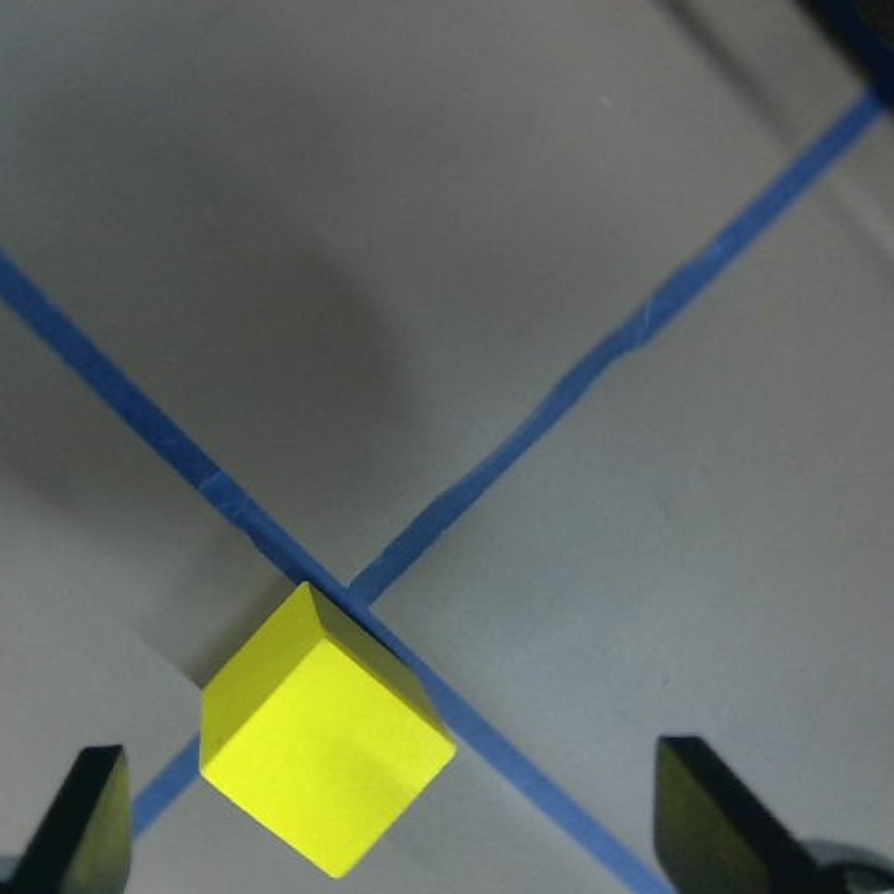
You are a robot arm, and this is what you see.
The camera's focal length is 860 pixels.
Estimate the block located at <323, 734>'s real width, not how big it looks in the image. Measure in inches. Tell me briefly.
The real width of the block located at <323, 734> is roughly 2.7 inches.
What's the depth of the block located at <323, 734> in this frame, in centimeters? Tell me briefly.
The range from the camera to the block located at <323, 734> is 22.3 centimeters.
